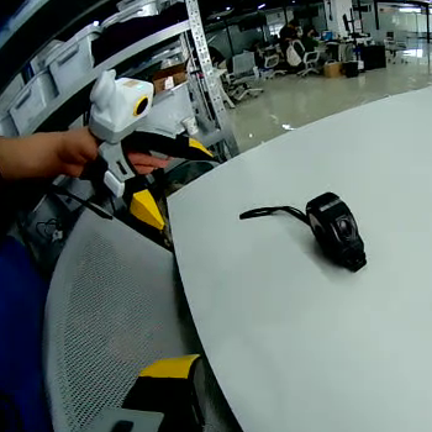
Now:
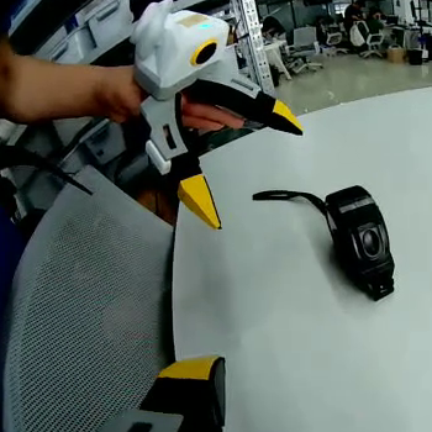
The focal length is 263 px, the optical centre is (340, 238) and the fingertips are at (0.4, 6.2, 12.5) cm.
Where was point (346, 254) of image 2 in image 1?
[328, 241]
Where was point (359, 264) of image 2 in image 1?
[339, 246]
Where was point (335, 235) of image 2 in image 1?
[316, 230]
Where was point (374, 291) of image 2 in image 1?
[352, 264]
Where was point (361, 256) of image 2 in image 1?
[340, 239]
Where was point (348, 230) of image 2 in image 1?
[328, 222]
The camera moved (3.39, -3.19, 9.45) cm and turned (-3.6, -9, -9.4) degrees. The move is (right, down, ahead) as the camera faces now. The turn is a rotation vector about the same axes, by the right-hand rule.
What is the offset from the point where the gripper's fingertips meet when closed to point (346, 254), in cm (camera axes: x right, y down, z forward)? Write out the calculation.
Same point in image 1: (328, 241)
Lens distortion: small
Without the rotation = (328, 241) rotated by (3.6, 9, 9.4) degrees = (370, 226)
Parallax in y = 226 − 254 = -28 px
Pixels from centre = 226 − 238 = -12 px
Depth = (focal length × move down − pixels from centre × move ahead) / parallax = (263 × (-3.19) − (-12) × 9.45) / (-28) = (-838.97 − (-113.4)) / (-28) = -725.57 / (-28) = 25.9 cm
Right of the camera = (x − centre x) × depth / focal length = (346 − 340) × 25.9 / 263 = 0.6 cm
Down from the camera = (y − centre y) × depth / focal length = (254 − 238) × 25.9 / 263 = 1.6 cm
Offset = (right, down, depth) − fingertips = (0.6, 1.6, 25.9) − (0.4, 6.2, 12.5) = (0.2, -4.6, 13.4) cm
Would closing now pinch that exact spot? no
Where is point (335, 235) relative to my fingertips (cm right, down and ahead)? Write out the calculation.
Same point in image 1: (316, 230)
Lens distortion: small
Without the rotation = (316, 230) rotated by (3.6, 9, 9.4) degrees = (360, 213)
Parallax in x = 360 − 335 = 25 px
Pixels from centre = 360 − 340 = 20 px
Depth = (focal length × move right − pixels from centre × move ahead) / parallax = (263 × 3.39 − 20 × 9.45) / 25 = (891.57 − 189) / 25 = 702.57 / 25 = 28.1 cm
Right of the camera = (x − centre x) × depth / focal length = (335 − 340) × 28.1 / 263 = -0.5 cm
Down from the camera = (y − centre y) × depth / focal length = (235 − 238) × 28.1 / 263 = -0.3 cm
Offset = (right, down, depth) − fingertips = (-0.5, -0.3, 28.1) − (0.4, 6.2, 12.5) = (-0.9, -6.5, 15.6) cm
Would closing now pinch that exact spot? no
